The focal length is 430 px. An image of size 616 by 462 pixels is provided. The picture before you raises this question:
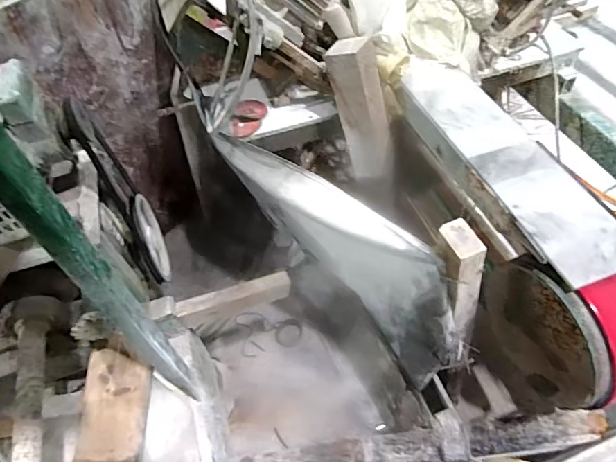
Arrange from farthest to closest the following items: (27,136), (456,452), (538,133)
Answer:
(538,133)
(456,452)
(27,136)

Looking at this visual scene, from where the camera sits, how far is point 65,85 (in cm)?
102.1

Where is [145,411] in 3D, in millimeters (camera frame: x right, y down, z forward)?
(-325, 361, 886)

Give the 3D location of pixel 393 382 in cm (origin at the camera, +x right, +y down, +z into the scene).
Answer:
(23.1, 40.5, 115.6)

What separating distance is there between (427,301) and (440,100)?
430mm

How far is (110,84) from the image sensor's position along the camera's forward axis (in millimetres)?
1119

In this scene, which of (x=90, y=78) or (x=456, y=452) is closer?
(x=456, y=452)

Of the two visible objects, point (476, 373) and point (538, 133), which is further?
point (538, 133)

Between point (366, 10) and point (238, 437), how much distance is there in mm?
1150

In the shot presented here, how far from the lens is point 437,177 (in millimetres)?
1085

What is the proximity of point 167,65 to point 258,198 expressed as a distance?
469mm

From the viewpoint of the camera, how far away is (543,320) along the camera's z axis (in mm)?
833

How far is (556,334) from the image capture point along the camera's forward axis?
32.10 inches

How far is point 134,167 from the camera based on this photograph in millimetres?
1351

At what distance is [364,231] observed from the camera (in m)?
0.88

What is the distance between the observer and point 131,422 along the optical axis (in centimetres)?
86.0

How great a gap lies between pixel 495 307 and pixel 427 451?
322 millimetres

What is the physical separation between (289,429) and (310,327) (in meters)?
0.31

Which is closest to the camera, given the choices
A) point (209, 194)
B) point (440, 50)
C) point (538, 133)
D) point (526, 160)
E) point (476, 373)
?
point (526, 160)

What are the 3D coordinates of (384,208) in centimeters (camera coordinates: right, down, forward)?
(20.3, -5.9, 112.0)

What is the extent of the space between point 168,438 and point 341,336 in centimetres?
61.7

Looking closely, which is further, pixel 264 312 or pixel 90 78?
pixel 264 312

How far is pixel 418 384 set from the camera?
42.27 inches
